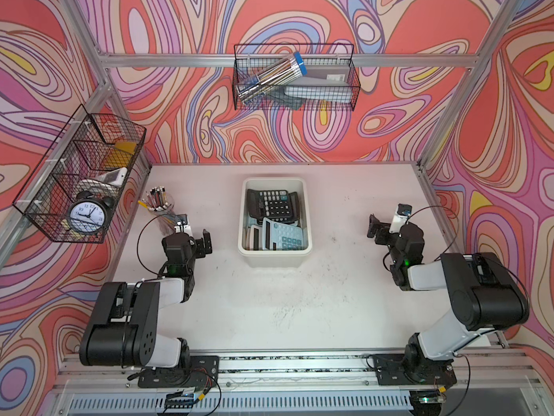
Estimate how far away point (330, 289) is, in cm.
89.2
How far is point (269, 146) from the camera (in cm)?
120.2
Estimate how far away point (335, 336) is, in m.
0.810
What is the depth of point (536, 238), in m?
0.729
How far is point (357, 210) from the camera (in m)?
1.159
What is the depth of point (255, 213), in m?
0.942
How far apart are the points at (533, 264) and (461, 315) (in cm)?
42.5
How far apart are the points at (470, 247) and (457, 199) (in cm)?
17.1
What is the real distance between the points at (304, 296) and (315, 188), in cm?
43.9
